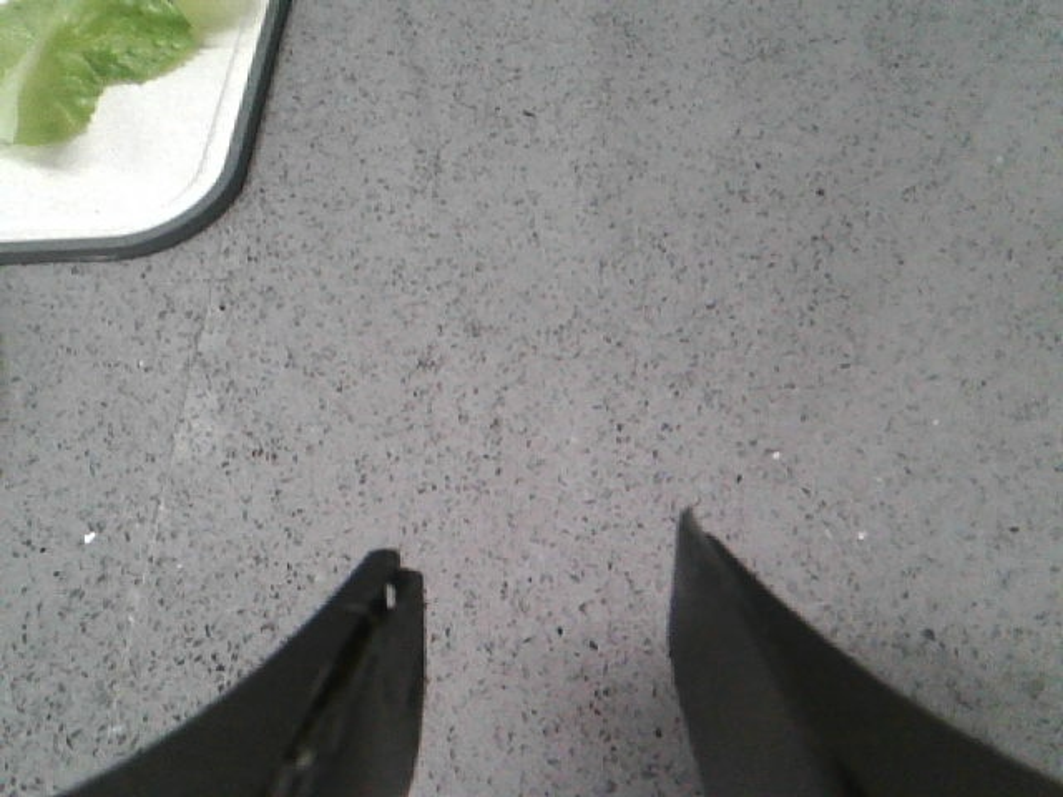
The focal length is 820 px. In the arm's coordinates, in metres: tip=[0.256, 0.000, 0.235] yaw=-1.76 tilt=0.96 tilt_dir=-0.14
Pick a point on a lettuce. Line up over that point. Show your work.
Lettuce: pixel (63, 48)
Spot straight below the gripper: (582, 762)
Offset right in the picture: about -0.213 m
Offset up in the picture: about 0.287 m
Picture right, in the arm's axes = (cos(yaw), sin(yaw)) = (cos(-1.76), sin(-1.76)) = (-0.188, -0.982)
Picture up, in the arm's axes = (-sin(yaw), cos(yaw)) = (0.982, -0.188)
Move = offset right * picture right + offset up * picture up = -0.213 * (-0.188, -0.982) + 0.287 * (0.982, -0.188) = (0.322, 0.155) m
Goal = tip + move = (0.256, 0.000) + (0.322, 0.155) = (0.578, 0.155) m
Length of the move = sqrt(0.322^2 + 0.155^2) = 0.357 m
Lined up before the move (within 0.02 m)? 0.357 >= 0.02, so no
